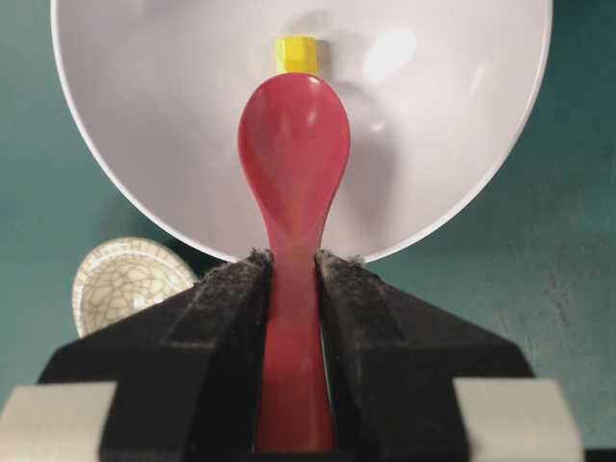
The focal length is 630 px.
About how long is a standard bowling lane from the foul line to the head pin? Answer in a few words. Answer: About 18 metres (60 feet)
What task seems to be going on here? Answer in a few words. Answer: Moving a red object at a dish
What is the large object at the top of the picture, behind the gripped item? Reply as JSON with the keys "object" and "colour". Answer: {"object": "dish", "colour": "white"}
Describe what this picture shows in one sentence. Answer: A dark gripper with pale tips holds a smooth red object with a rounded end over a white dish with a small yellow piece in it, with a round, cream-coloured ridged object nearby on a dark green surface.
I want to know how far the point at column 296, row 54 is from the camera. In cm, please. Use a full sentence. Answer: The point at column 296, row 54 sits 22.2 cm from the camera.
